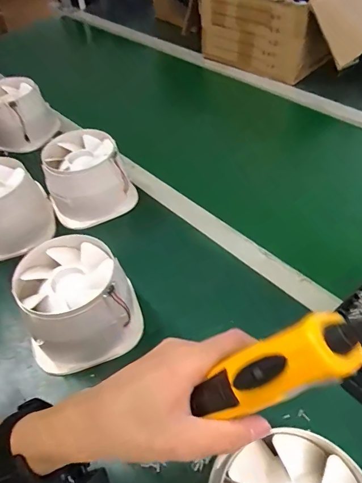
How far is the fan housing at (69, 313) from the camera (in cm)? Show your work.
Endpoints: (53, 238), (97, 365)
Actual size ≈ 16.0 cm
Apparent size = √((97 − 53)² + (365 − 238)²) = 134 px
Focal length ≈ 380 px
Depth = focal length × actual size ÷ apparent size = 380 × 16.0 ÷ 134 = 45.4 cm
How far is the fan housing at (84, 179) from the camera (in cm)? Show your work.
Endpoints: (67, 132), (104, 222)
Actual size ≈ 16.1 cm
Apparent size = √((104 − 67)² + (222 − 132)²) = 97 px
Depth = focal length × actual size ÷ apparent size = 380 × 16.1 ÷ 97 = 63.1 cm
